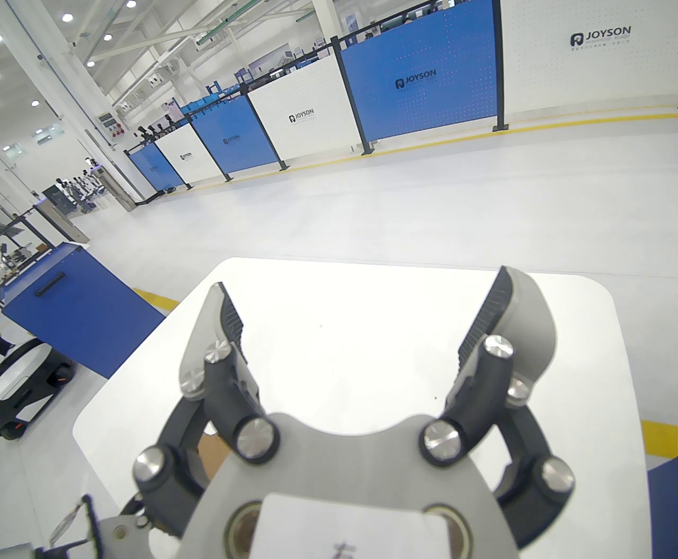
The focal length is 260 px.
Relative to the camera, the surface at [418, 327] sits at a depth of 1.5 ft.
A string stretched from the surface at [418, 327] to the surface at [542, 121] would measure 9.8 ft.
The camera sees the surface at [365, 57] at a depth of 8.2 ft.
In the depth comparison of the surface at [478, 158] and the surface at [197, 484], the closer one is the surface at [197, 484].
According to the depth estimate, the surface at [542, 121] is 7.8 ft from the camera.
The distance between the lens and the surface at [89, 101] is 14.5 ft.
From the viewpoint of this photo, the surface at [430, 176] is 7.6 ft away.
